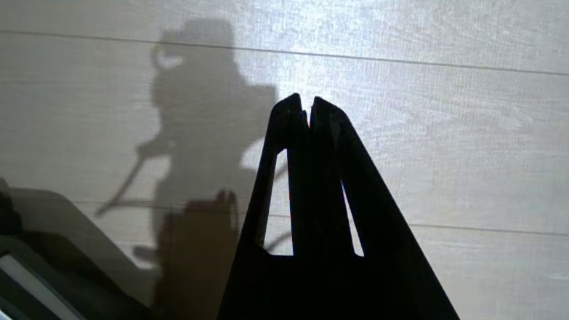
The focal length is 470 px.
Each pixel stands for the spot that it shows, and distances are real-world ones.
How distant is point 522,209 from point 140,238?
0.462 metres

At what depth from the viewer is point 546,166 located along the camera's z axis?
1.862 ft

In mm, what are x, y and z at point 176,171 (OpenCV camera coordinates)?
(-128, 12, 554)

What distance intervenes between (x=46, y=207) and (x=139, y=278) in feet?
0.462

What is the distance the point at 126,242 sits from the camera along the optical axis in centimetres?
56.7

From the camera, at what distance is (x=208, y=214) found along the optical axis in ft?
1.854

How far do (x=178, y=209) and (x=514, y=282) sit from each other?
421 millimetres

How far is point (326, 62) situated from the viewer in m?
0.536

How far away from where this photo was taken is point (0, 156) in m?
0.542

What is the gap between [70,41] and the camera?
0.522 m

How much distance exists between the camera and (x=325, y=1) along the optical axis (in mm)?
523

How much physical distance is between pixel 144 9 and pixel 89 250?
11.63 inches

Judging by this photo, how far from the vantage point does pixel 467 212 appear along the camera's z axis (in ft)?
1.886

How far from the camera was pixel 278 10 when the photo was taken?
1.718ft

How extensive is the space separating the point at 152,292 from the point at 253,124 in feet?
0.792

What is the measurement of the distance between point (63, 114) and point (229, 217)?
0.229 metres

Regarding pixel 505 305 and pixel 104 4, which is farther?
pixel 505 305

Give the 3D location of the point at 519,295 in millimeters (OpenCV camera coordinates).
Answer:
(291, 167, 597)

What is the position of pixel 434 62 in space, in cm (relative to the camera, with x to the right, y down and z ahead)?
(17.4, -11.4, 54.0)
